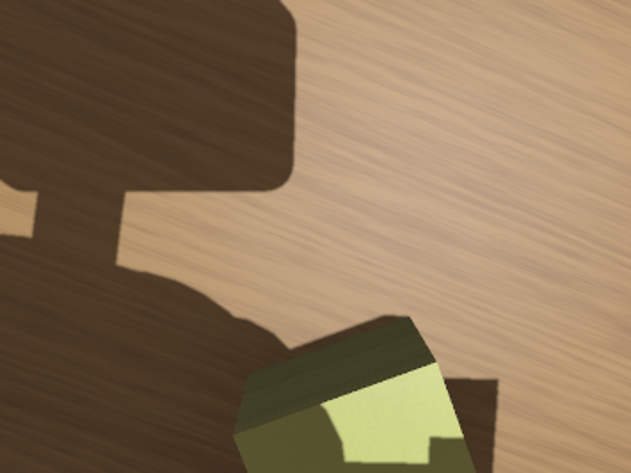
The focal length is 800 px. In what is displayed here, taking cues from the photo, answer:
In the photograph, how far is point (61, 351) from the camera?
0.175 metres

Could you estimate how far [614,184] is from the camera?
0.565 ft

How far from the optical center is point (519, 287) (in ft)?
0.572

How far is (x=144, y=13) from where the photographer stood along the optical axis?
0.549 ft

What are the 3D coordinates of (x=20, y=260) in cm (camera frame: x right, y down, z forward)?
(-6.3, 0.5, 17.3)

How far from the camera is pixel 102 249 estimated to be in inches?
6.80

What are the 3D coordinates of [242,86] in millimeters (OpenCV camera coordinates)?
(-15, -31, 169)

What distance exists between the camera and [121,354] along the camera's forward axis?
0.575ft

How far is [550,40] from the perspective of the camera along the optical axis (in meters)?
0.169

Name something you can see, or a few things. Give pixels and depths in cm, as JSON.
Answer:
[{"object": "block", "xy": [363, 463], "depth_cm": 13.9}]

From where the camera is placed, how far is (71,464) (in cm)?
17.8
